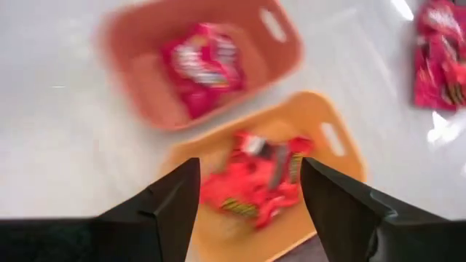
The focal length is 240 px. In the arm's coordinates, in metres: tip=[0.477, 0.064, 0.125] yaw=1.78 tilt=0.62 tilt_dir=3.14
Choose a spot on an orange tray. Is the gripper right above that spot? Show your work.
Orange tray: pixel (138, 44)
Going straight down, the gripper lands at: (226, 180)
Offset right in the picture ≈ -0.084 m
Offset up in the picture ≈ 0.122 m
Picture right, in the arm's axes = (cos(yaw), sin(yaw)) = (cos(1.78), sin(1.78)) = (-0.208, 0.978)
Picture up, in the arm's axes = (-sin(yaw), cos(yaw)) = (-0.978, -0.208)
Move = offset right * picture right + offset up * picture up = -0.084 * (-0.208, 0.978) + 0.122 * (-0.978, -0.208) = (-0.102, -0.108) m
Goal = tip + move = (0.477, 0.064) + (-0.102, -0.108) = (0.375, -0.044) m
Length of the move = sqrt((-0.102)^2 + (-0.108)^2) = 0.149 m
Lined up (within 0.02 m)? 0.149 >= 0.02, so no
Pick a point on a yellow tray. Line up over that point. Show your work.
Yellow tray: pixel (331, 119)
Going straight down, the gripper lands at: (226, 180)
Offset right in the picture ≈ 0.092 m
Offset up in the picture ≈ 0.054 m
Picture right, in the arm's axes = (cos(yaw), sin(yaw)) = (cos(1.78), sin(1.78)) = (-0.208, 0.978)
Picture up, in the arm's axes = (-sin(yaw), cos(yaw)) = (-0.978, -0.208)
Move = offset right * picture right + offset up * picture up = 0.092 * (-0.208, 0.978) + 0.054 * (-0.978, -0.208) = (-0.072, 0.079) m
Goal = tip + move = (0.477, 0.064) + (-0.072, 0.079) = (0.405, 0.143) m
Length of the move = sqrt((-0.072)^2 + 0.079^2) = 0.107 m
Lined up before moving (within 0.02 m)? 0.107 >= 0.02, so no
